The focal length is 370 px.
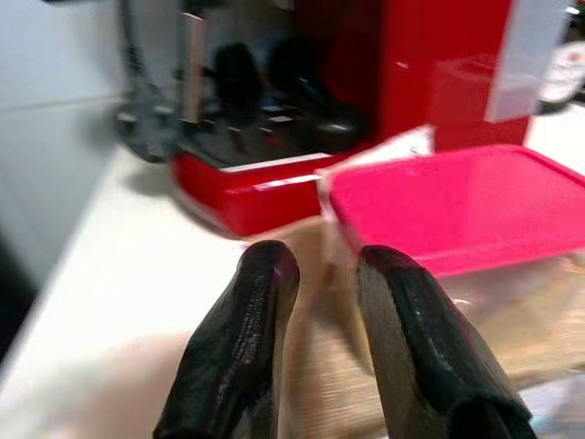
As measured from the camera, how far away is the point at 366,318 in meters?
0.095

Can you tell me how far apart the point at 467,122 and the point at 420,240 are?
5.59 inches

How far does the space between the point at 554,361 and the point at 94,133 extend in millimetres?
427

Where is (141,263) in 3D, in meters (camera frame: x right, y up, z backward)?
(-0.097, -0.028, -0.236)

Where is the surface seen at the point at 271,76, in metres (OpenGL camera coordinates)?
(-0.022, 0.131, -0.343)

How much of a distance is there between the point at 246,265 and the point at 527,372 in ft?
0.388

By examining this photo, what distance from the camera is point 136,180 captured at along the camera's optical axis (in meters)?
0.331

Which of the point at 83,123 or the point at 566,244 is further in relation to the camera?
the point at 83,123

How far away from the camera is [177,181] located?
27.6 cm

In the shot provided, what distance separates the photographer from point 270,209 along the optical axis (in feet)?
0.793

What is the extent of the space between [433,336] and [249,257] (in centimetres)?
4.2

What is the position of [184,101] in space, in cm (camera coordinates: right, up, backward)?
(-6.8, 7.2, -23.0)

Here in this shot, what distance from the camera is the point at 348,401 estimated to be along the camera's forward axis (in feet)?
0.460

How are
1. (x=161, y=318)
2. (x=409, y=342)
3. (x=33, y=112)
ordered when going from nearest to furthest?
(x=409, y=342) → (x=161, y=318) → (x=33, y=112)

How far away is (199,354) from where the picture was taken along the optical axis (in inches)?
2.40

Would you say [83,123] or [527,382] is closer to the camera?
[527,382]

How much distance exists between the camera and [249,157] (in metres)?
0.257

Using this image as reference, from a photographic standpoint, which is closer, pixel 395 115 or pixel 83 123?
pixel 395 115

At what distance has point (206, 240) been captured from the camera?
249mm

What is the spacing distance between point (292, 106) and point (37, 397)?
0.260 meters

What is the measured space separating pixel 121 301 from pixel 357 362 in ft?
0.451

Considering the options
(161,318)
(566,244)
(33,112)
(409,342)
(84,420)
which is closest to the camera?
(409,342)

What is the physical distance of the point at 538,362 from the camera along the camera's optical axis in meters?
0.137
